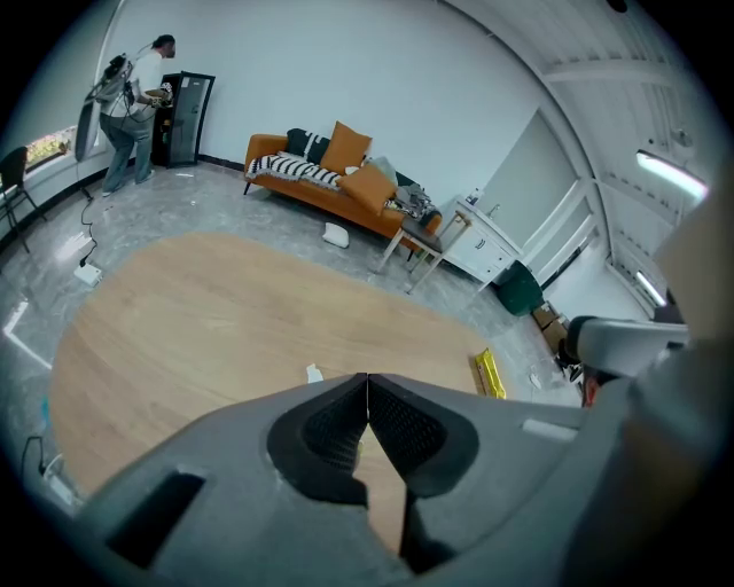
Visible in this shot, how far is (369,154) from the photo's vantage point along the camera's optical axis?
154.8 cm

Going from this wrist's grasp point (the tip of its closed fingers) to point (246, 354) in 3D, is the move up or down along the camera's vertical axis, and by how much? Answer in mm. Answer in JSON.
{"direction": "down", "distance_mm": 36}

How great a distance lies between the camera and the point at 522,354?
5.170 feet

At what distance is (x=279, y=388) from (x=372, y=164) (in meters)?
1.781

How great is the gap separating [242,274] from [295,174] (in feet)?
4.063

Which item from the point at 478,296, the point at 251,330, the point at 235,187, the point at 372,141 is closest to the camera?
the point at 251,330

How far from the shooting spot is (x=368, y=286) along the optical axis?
0.409 meters

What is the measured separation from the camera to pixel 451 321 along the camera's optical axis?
0.466 m

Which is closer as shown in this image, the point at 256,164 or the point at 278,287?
the point at 278,287

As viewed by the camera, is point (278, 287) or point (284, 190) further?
point (284, 190)

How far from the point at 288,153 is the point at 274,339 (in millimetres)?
1865

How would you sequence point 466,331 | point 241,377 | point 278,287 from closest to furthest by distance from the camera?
point 241,377 → point 278,287 → point 466,331

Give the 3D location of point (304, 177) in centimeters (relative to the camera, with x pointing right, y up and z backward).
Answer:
(-47.0, 83.8, -115.4)

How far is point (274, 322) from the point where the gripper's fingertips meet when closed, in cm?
19.8

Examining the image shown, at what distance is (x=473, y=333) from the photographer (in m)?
0.479

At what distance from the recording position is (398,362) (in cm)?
29.3

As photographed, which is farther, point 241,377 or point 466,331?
point 466,331

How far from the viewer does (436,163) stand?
1582mm

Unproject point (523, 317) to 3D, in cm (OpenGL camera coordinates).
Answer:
(307.6, -59.8, -267.5)

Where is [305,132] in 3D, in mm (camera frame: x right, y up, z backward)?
(-608, 1554, -1345)

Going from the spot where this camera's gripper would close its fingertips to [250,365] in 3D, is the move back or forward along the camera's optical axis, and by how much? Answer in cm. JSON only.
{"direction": "forward", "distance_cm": 7.6}

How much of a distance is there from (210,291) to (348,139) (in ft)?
5.887

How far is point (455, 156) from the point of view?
1511 mm

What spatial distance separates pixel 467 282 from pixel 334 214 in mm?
1921

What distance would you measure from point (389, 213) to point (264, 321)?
4.424 feet

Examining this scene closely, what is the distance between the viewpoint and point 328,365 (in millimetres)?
237

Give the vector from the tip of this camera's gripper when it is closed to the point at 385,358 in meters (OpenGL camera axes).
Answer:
(0.027, -0.073, -0.180)
